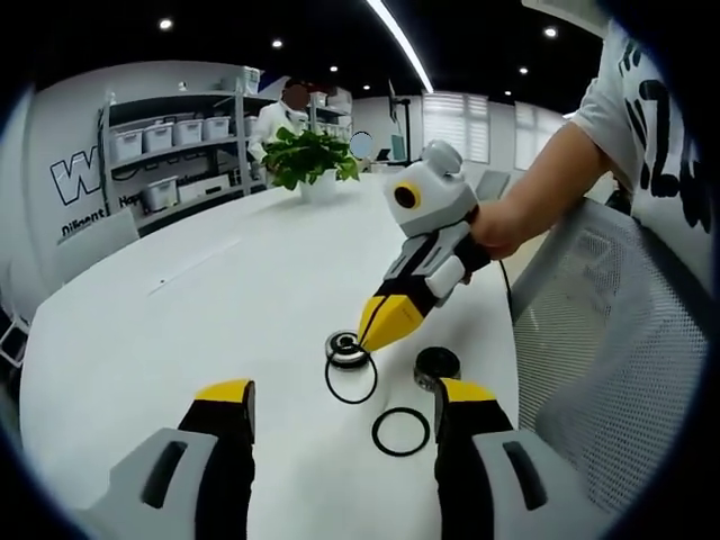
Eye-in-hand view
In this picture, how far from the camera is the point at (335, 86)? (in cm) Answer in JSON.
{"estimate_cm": 363.9}
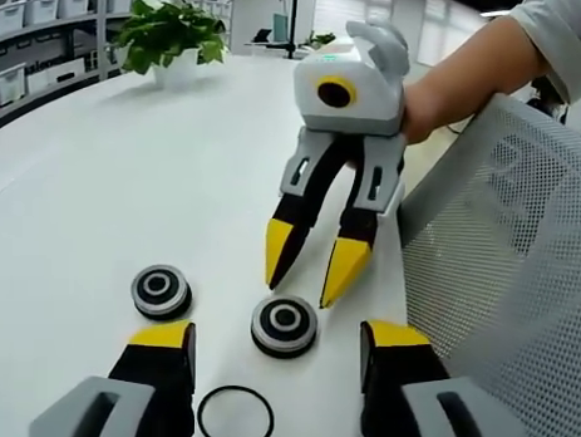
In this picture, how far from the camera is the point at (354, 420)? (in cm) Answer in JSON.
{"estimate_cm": 12.5}
